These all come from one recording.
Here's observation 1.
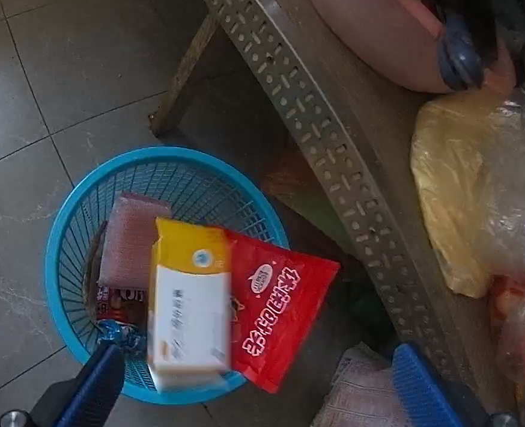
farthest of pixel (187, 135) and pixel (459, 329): Pixel (187, 135)
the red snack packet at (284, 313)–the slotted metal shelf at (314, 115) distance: 17.4 cm
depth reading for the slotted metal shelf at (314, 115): 28.8 cm
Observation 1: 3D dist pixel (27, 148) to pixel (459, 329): 60.5 cm
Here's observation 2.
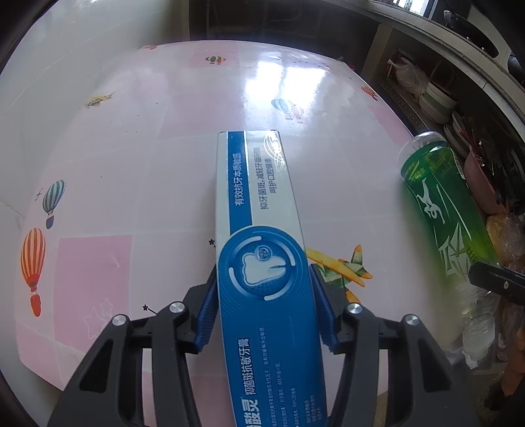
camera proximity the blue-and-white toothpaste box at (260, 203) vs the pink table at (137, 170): The blue-and-white toothpaste box
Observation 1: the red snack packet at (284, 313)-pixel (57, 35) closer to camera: The red snack packet at (284, 313)
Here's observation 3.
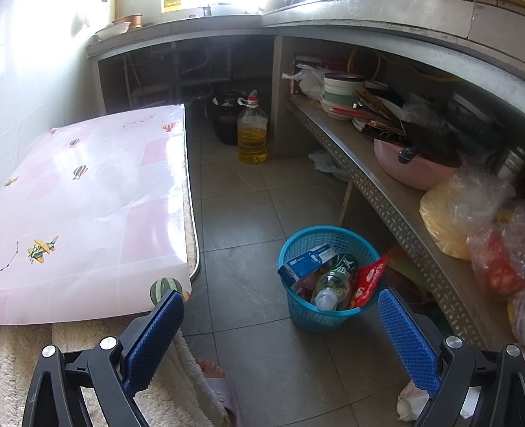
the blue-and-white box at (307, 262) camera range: 50.9 cm
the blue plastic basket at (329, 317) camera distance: 44.3 cm
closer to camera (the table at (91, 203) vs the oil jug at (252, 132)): The table
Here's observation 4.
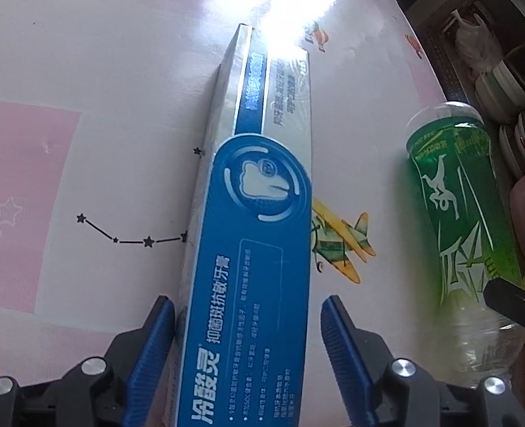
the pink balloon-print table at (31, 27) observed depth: 13.6 cm
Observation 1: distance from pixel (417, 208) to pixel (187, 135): 42.8 cm
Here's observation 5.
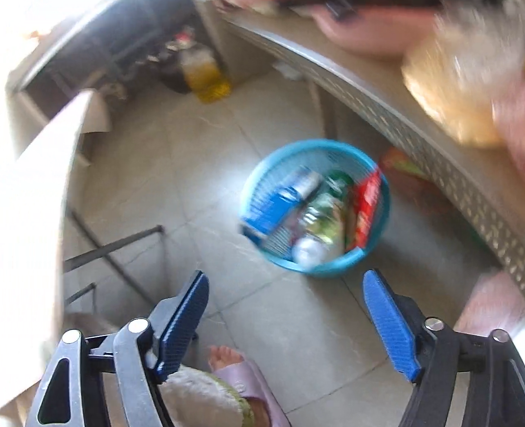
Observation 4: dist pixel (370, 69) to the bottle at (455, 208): 15.9 cm
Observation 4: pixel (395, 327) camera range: 18.5 cm
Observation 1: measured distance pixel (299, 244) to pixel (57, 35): 57.4 cm
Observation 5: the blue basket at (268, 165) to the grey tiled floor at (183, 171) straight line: 51.0 cm
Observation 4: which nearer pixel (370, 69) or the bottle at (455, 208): The bottle at (455, 208)
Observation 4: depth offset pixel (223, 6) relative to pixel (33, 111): 9.0 cm
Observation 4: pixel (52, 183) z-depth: 12.2 cm
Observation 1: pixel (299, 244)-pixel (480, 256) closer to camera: Pixel (480, 256)
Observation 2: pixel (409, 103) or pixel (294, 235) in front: Pixel (294, 235)
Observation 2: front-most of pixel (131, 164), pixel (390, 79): Pixel (131, 164)
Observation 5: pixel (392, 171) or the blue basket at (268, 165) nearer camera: The blue basket at (268, 165)
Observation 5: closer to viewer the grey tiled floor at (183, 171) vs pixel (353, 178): Pixel (353, 178)
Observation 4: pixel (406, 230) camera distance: 22.0 cm
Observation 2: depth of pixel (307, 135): 19.9 cm
